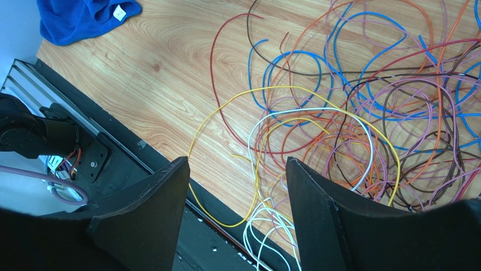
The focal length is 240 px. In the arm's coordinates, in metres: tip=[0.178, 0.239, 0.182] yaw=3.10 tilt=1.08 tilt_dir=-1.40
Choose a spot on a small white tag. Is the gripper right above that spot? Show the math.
Small white tag: pixel (119, 13)
Spot straight below the gripper: (288, 167)
Offset right in the image ~ -0.292 m
Offset up in the image ~ 0.281 m
Image right, in the arm's axes = (cos(yaw), sin(yaw)) = (cos(3.10), sin(3.10)) = (-0.999, 0.042)
Image up, in the arm's axes = (-sin(yaw), cos(yaw)) = (-0.042, -0.999)
Move = offset right * image right + offset up * image up = -0.292 * (-0.999, 0.042) + 0.281 * (-0.042, -0.999) = (0.280, -0.293) m
Target = tip + move = (0.178, 0.239) + (0.280, -0.293) = (0.458, -0.054) m
Length of the move = sqrt(0.280**2 + (-0.293)**2) = 0.405 m
Lined up (within 0.02 m)? 0.405 >= 0.02, so no
